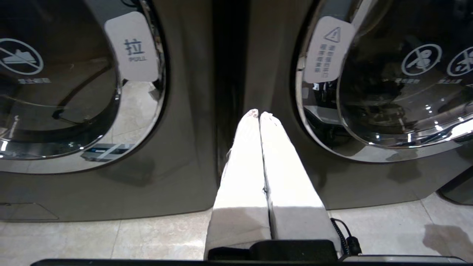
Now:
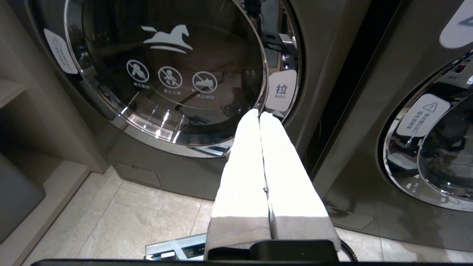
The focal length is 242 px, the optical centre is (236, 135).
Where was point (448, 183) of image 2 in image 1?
[376, 135]
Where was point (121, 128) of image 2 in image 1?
out of view
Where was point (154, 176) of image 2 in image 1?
[41, 209]
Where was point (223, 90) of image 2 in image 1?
[55, 65]
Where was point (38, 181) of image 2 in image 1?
out of view
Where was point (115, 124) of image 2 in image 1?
out of view
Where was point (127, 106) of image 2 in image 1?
out of view
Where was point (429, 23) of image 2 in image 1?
out of view
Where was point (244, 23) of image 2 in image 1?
out of view
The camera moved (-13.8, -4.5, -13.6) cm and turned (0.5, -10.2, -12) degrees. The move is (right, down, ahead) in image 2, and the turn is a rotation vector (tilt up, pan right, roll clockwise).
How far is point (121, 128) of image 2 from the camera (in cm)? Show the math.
In image 1: out of view, so can't triangulate
Depth by eye ≈ 65.1 cm
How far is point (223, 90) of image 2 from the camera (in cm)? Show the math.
In image 1: (55, 65)
Lens distortion: small
Corrected for the turn = (55, 65) rotated by (-0.5, 10.2, 12) degrees = (131, 46)
Parallax in x = 131 − 223 = -92 px
Pixels from centre = 131 − 236 = -105 px
Depth = (focal length × move right − pixels from centre × move ahead) ÷ parallax = (242 × (-13.8) − (-105) × (-13.6)) ÷ (-92) = (-3339.6 − 1428) ÷ (-92) = -4767.6 ÷ (-92) = 51.8 cm
